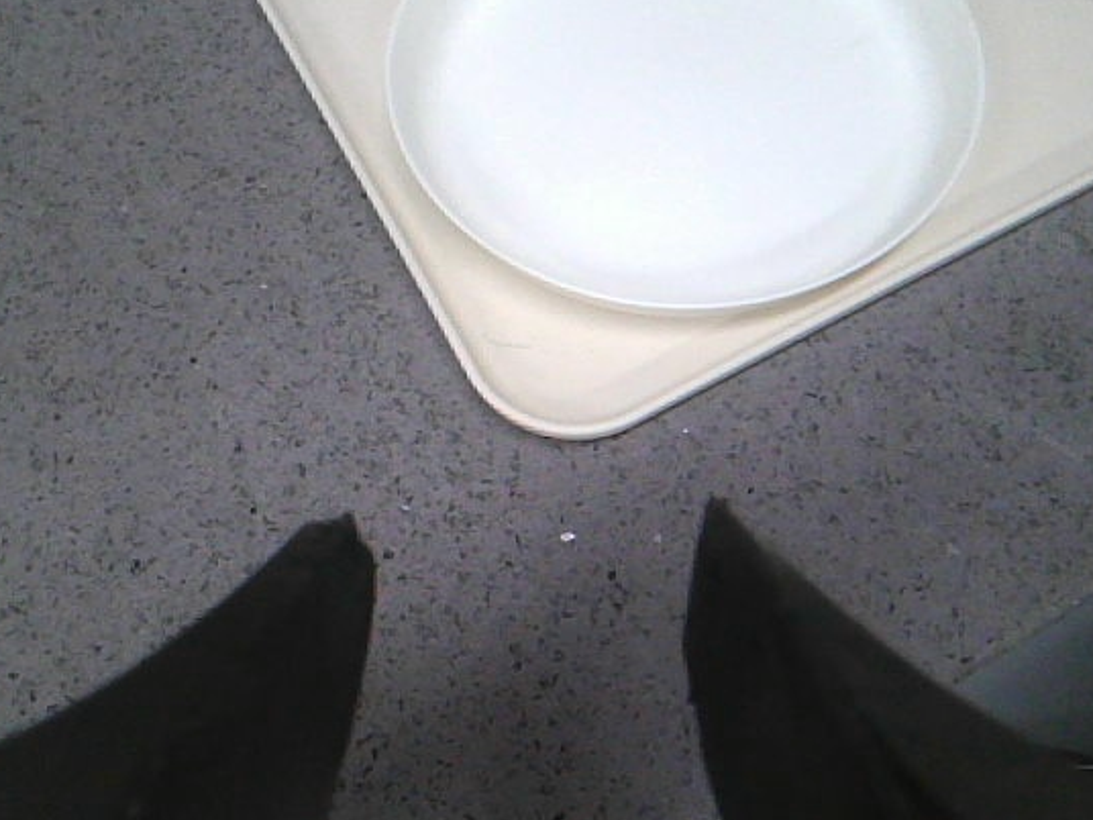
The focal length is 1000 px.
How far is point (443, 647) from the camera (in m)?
0.258
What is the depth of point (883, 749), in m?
0.075
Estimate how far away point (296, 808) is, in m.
0.097
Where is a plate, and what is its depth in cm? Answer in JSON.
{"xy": [680, 117], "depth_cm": 32.7}
